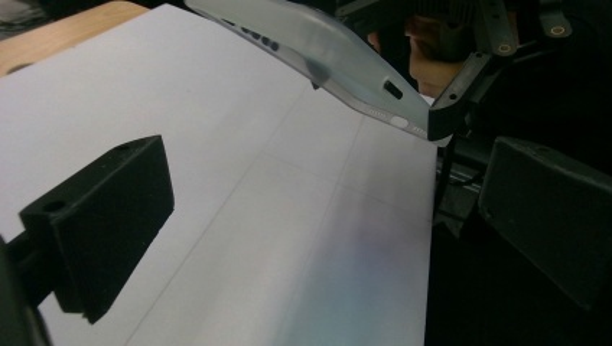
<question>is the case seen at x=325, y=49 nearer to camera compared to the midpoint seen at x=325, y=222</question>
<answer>yes</answer>
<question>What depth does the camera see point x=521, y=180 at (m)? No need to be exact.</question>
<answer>0.07 m</answer>
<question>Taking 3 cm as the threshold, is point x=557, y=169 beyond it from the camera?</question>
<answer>yes</answer>
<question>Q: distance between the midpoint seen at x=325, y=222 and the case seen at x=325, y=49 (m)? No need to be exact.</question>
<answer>0.23 m</answer>
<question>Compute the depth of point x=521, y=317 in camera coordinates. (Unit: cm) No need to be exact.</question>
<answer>28 cm</answer>
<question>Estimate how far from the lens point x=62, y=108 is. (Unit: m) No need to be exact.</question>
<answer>0.34 m</answer>
